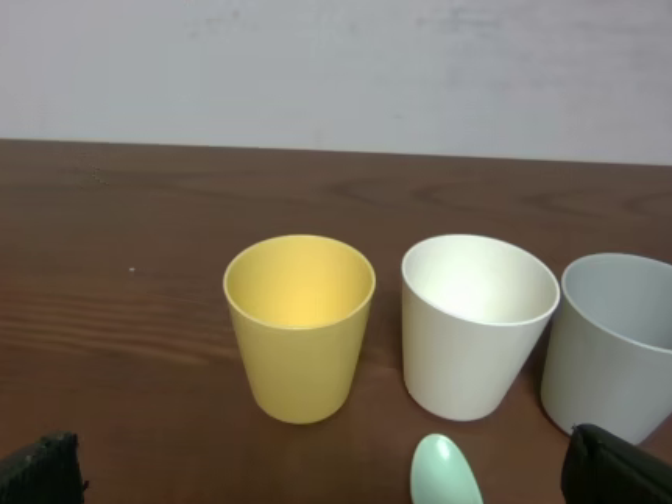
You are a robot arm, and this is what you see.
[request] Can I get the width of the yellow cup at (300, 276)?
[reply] about 6.6 centimeters
